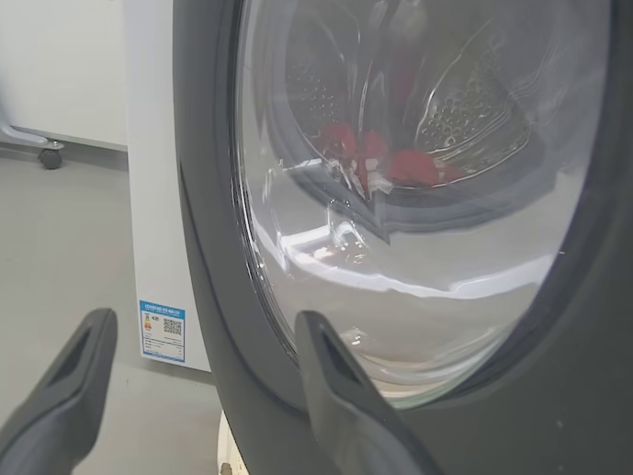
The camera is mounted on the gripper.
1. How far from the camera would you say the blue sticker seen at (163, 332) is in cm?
~55.3 centimeters
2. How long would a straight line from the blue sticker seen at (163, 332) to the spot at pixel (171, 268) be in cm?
~11.0 centimeters
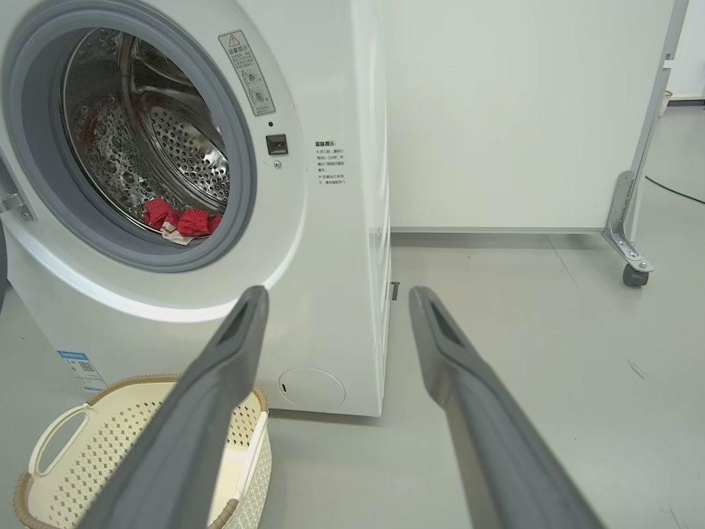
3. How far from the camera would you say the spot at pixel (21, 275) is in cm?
~46.6 centimeters
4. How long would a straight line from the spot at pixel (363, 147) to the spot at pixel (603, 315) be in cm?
~68.0 centimeters
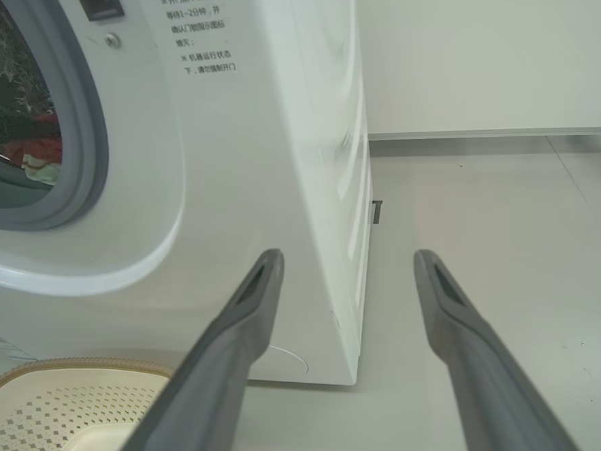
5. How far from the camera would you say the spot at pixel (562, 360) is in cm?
~39.0 centimeters
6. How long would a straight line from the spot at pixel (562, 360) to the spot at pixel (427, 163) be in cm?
~48.9 centimeters
